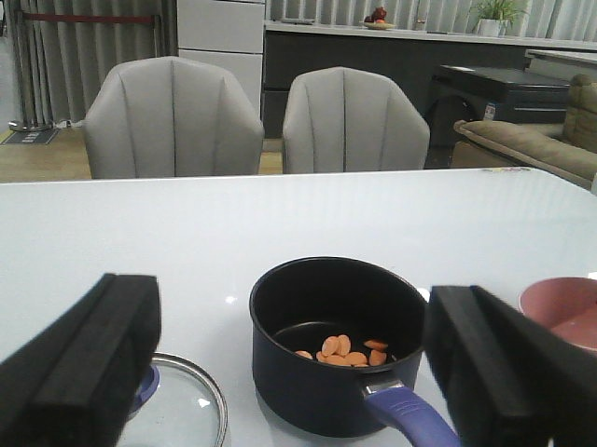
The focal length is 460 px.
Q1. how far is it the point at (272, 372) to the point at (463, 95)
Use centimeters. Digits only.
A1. 205.3

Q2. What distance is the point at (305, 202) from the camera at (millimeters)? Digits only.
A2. 856

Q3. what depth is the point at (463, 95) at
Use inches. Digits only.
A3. 85.3

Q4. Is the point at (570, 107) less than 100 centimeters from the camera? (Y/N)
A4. N.

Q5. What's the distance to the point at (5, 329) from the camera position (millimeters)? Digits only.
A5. 491

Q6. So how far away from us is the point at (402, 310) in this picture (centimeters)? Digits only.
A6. 46.5

